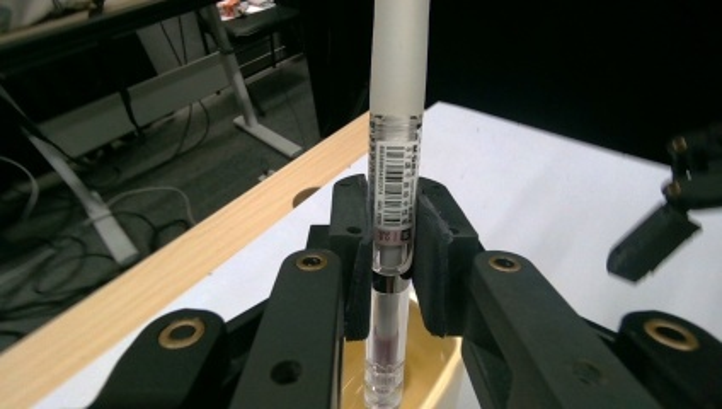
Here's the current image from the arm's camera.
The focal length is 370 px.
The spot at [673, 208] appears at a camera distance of 0.17 m.
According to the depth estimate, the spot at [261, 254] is 0.37 m from the camera.
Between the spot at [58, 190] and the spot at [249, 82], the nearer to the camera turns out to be the spot at [58, 190].
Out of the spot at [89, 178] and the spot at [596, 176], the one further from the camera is the spot at [89, 178].
